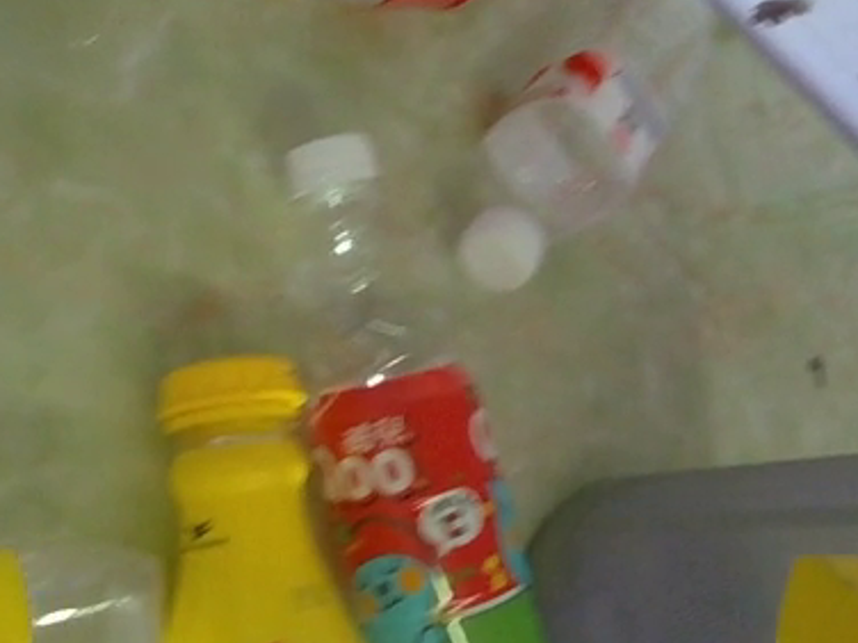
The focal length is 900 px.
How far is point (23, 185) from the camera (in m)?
0.271
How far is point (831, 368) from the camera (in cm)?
64.6
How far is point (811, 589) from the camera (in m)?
0.090
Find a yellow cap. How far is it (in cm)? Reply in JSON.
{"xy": [233, 388], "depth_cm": 26.4}
